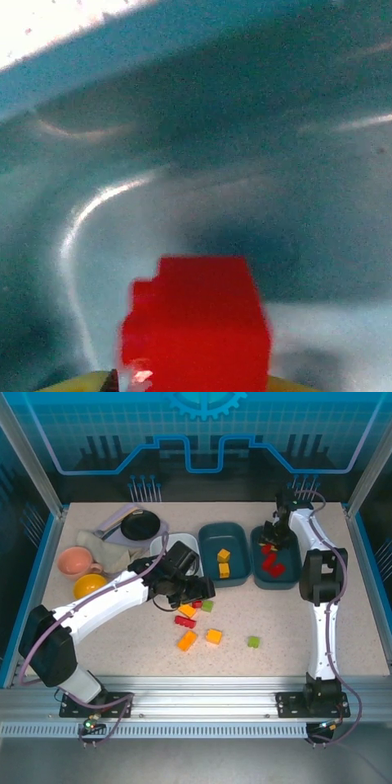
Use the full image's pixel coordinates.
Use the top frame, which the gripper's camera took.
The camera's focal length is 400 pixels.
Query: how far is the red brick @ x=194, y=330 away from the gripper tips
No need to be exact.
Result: 3 centimetres
